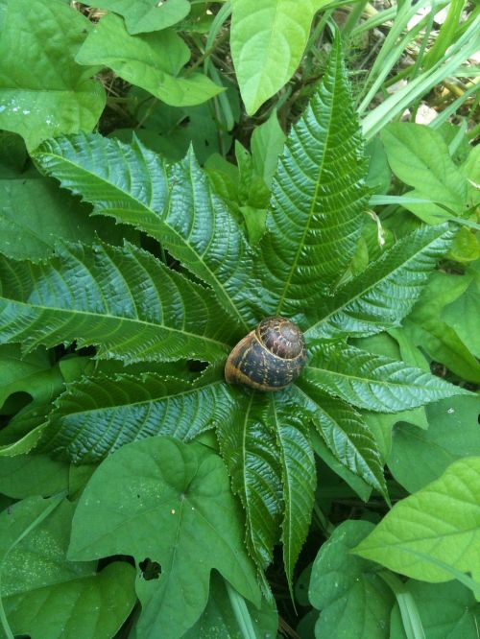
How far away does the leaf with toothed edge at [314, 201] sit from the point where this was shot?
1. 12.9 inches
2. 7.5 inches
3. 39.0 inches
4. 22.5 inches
1. 12.9 inches
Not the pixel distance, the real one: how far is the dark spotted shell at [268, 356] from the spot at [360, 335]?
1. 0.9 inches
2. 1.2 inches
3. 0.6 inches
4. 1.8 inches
4. 1.8 inches
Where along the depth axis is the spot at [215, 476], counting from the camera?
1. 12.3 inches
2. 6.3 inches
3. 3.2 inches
1. 12.3 inches
